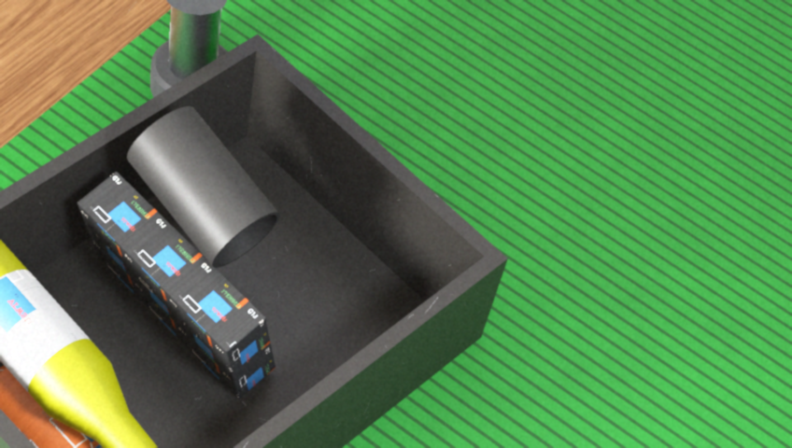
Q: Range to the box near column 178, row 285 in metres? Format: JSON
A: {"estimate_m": 1.35}
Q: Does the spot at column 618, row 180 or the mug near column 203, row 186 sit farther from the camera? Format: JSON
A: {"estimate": "spot at column 618, row 180"}
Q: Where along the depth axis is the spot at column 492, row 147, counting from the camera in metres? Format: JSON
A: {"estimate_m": 1.61}
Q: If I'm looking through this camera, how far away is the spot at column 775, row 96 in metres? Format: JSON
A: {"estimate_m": 1.69}
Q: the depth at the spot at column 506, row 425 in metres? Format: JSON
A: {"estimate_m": 1.44}
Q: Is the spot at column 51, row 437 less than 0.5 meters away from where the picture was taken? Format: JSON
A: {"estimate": false}
